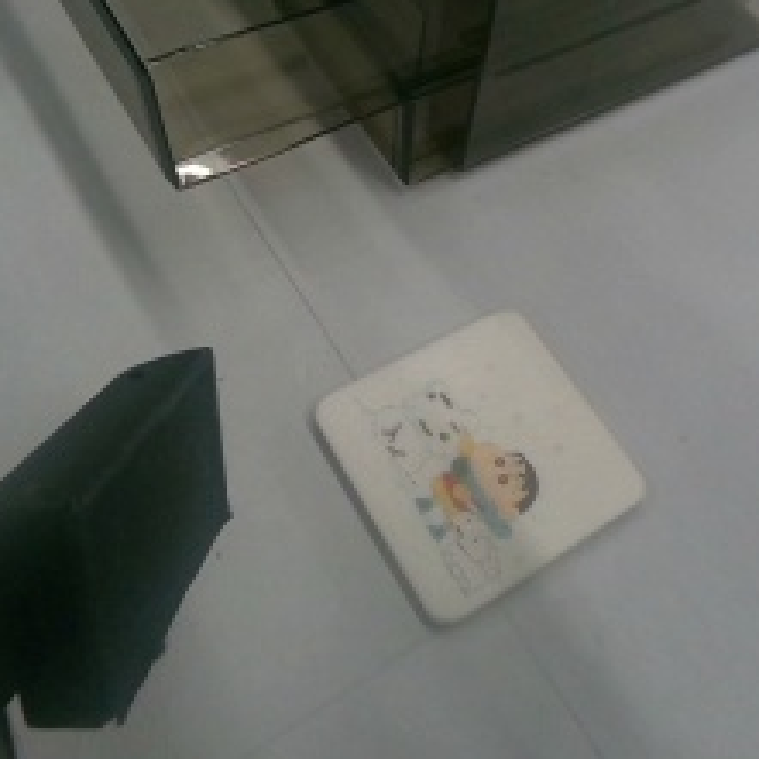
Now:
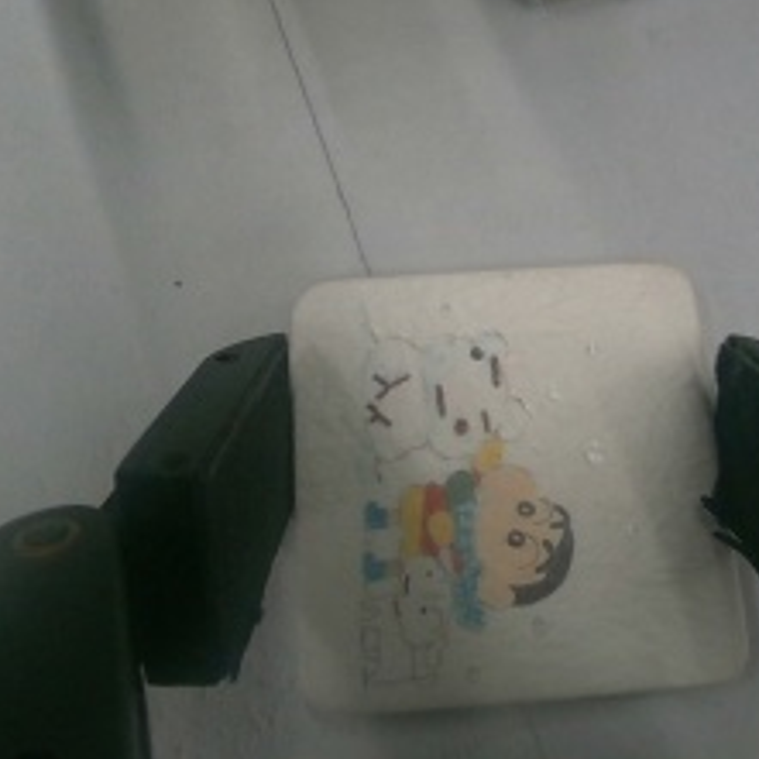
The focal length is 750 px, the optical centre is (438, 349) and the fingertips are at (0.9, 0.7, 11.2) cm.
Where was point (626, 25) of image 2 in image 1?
[460, 195]
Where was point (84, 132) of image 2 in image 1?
[139, 299]
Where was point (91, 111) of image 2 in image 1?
[140, 286]
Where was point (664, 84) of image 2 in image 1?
[489, 223]
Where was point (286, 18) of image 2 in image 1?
[257, 218]
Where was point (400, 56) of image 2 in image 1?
[331, 230]
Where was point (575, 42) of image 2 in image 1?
[433, 208]
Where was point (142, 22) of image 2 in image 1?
[164, 231]
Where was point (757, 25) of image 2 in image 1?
[533, 186]
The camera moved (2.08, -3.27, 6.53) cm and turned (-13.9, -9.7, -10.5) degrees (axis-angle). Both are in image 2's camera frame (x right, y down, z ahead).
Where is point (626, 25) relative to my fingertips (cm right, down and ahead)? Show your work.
Match in image 1: (460, 195)
Lens distortion: small, but the parallax is too slight for a reliable depth
Estimated depth ≈ 12.1 cm
Right of the camera = (x - centre x) · depth / focal length = (626 - 438) · 12.1 / 750 = 3.0 cm
Down from the camera = (y - centre y) · depth / focal length = (25 - 349) · 12.1 / 750 = -5.2 cm
From the fingertips = (right, down, depth) - fingertips = (3.0, -5.2, 12.1) - (0.9, 0.7, 11.2) = (2.1, -5.9, 0.9) cm
Would closing now pinch that exact spot? no
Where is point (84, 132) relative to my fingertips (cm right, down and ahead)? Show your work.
Match in image 1: (139, 299)
Lens distortion: small
Without the rotation = (139, 299) rotated by (13.9, 9.7, 10.5) degrees = (297, 74)
Parallax in x = 297 - 84 = 213 px
Pixels from centre = 297 - 438 = -141 px
Depth = (focal length · move right - pixels from centre · move ahead) / parallax = (750 · 2.08 - (-141) · 6.53) / 213 = (1560 - (-920.73)) / 213 = 2480.73 / 213 = 11.6 cm
Right of the camera = (x - centre x) · depth / focal length = (84 - 438) · 11.6 / 750 = -5.5 cm
Down from the camera = (y - centre y) · depth / focal length = (132 - 349) · 11.6 / 750 = -3.4 cm
From the fingertips = (right, down, depth) - fingertips = (-5.5, -3.4, 11.6) - (0.9, 0.7, 11.2) = (-6.4, -4.1, 0.4) cm
Would closing now pinch that exact spot? no
